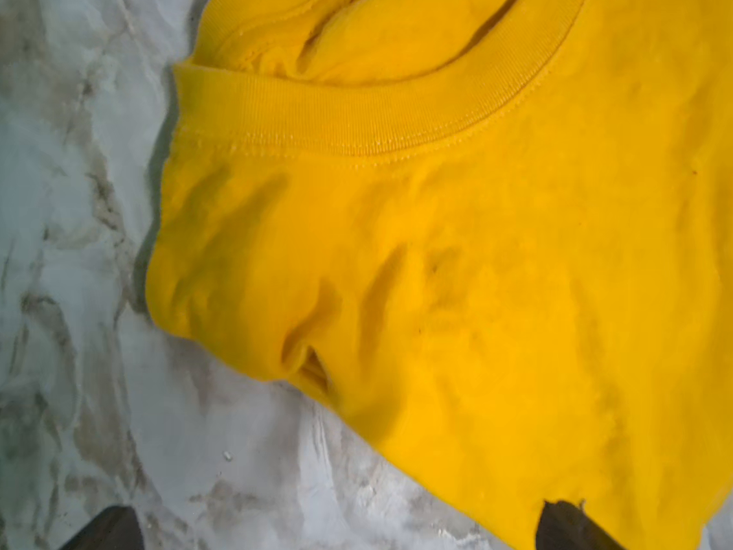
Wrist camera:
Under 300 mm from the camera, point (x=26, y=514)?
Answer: Yes.
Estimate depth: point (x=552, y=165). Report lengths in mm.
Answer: ~161 mm.
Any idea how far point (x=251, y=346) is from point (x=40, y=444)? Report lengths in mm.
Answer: ~83 mm.
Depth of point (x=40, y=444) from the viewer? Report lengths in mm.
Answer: ~141 mm.
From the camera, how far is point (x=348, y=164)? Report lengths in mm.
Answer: ~138 mm.
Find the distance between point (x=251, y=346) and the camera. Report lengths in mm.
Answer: ~131 mm.
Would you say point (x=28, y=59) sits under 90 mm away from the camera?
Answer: No.
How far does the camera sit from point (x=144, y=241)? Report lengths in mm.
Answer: ~143 mm.
